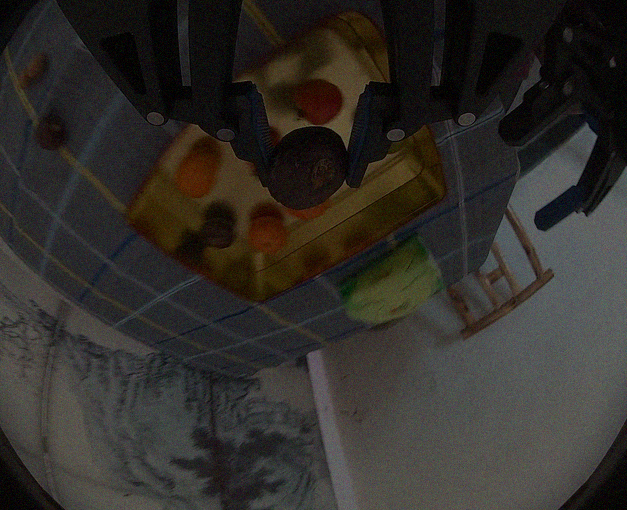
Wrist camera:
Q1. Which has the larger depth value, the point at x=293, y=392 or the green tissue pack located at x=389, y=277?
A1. point at x=293, y=392

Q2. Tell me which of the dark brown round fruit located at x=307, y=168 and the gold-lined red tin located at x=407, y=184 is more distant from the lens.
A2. gold-lined red tin

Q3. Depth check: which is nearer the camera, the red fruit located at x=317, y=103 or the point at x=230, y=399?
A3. red fruit located at x=317, y=103

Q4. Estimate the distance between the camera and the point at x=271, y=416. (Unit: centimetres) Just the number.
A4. 68.3

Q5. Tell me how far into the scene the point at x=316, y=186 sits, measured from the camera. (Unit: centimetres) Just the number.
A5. 10.6

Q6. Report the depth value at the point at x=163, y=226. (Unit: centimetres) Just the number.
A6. 20.0

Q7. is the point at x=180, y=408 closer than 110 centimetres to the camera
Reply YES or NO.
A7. YES

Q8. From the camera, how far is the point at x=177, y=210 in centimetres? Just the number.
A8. 21.7

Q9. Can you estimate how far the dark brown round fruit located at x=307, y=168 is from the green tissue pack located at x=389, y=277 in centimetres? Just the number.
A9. 22.1

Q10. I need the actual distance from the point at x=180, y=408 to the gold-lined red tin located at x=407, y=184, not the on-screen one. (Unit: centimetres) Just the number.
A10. 73.7

